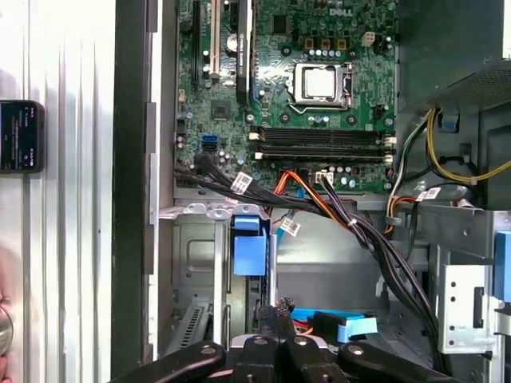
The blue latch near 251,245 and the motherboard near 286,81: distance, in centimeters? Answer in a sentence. The distance separating the blue latch near 251,245 and the motherboard near 286,81 is roughly 21.4 cm.
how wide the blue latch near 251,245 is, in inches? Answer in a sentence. Side to side, the width of the blue latch near 251,245 is about 0.9 in.
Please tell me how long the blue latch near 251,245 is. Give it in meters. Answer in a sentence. The object referred to as the blue latch near 251,245 is roughly 0.040 m long.
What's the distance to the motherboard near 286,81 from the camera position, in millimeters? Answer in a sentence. The depth of the motherboard near 286,81 is 350 mm.
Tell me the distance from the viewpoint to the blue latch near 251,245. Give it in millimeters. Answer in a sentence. The blue latch near 251,245 lies at roughly 212 mm from the camera.
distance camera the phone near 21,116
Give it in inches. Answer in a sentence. Measured from the camera, the phone near 21,116 is 13.6 in away.
